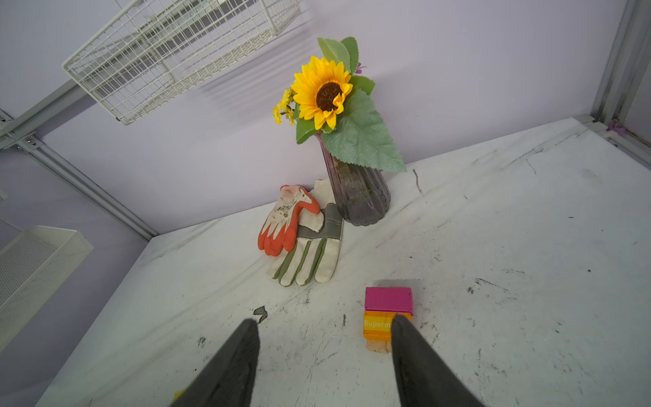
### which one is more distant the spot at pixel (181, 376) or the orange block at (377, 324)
The spot at pixel (181, 376) lies farther out.

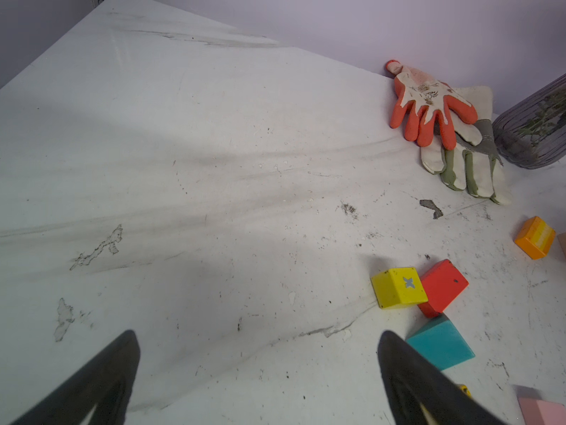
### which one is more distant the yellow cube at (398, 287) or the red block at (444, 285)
The red block lies farther out.

